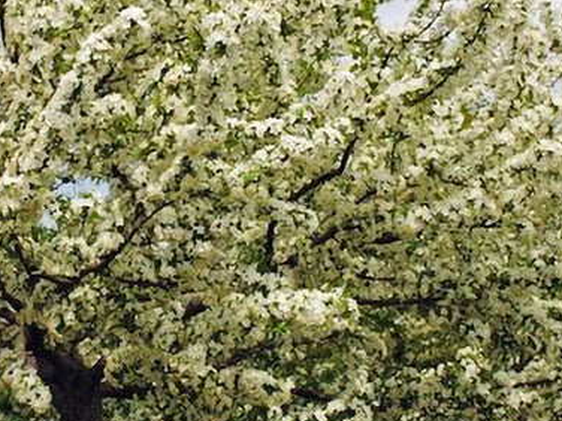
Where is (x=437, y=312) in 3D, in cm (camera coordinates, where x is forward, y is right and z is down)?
(892, 101, 66)

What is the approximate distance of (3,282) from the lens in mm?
7238

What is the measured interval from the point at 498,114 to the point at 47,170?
3088 millimetres

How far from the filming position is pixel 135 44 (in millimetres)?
7416

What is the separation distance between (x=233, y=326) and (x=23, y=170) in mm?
1645

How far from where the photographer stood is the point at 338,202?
26.5ft

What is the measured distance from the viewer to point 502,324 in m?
8.96

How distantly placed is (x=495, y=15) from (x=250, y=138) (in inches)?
68.6

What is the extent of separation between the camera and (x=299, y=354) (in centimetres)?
870

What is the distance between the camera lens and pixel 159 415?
944 centimetres

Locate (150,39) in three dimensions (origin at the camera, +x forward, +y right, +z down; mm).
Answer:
(7494, -747, -982)

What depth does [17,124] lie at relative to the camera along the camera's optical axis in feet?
24.6

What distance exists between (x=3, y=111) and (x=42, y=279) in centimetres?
105

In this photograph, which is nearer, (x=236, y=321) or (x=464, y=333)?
(x=236, y=321)

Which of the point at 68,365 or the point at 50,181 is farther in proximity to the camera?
the point at 68,365

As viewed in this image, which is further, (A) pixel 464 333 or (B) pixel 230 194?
(A) pixel 464 333

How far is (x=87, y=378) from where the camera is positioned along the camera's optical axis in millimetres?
8822

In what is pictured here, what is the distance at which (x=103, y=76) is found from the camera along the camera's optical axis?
24.8 feet

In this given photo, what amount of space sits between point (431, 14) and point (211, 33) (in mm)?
2083

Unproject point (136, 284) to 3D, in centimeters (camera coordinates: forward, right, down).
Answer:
(773, -85, 44)

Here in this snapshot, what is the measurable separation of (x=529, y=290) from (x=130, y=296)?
8.42ft
